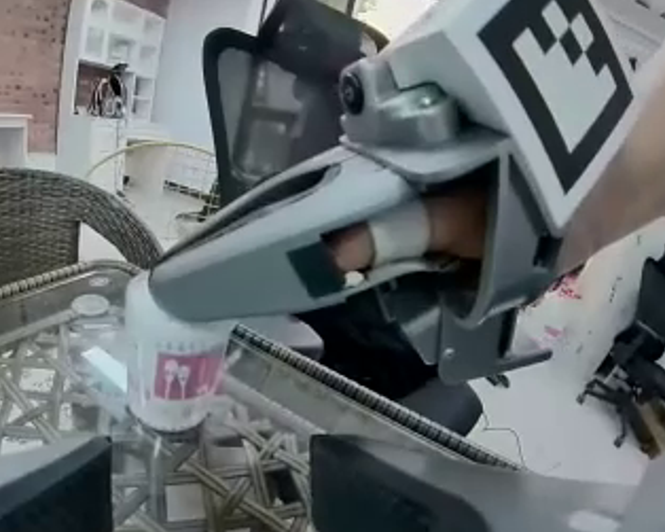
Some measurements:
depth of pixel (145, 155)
3067 millimeters or so.

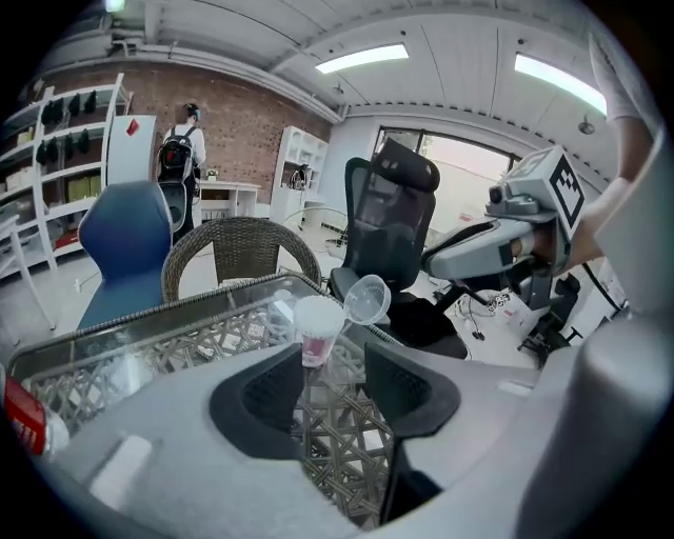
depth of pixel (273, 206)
3011 millimeters or so.

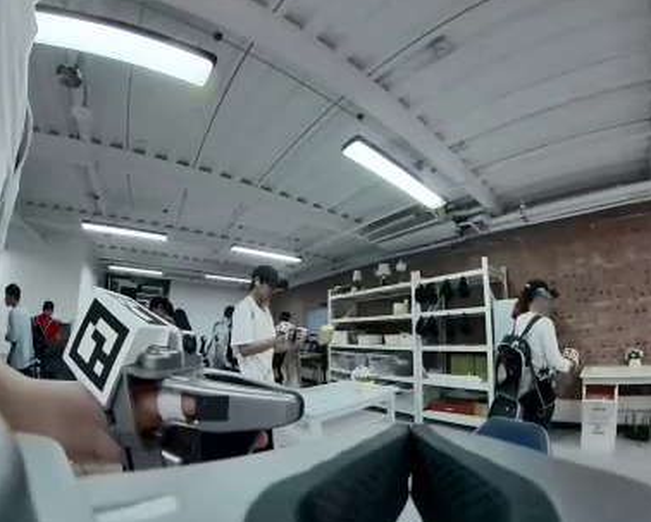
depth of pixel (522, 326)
1344 millimeters or so.

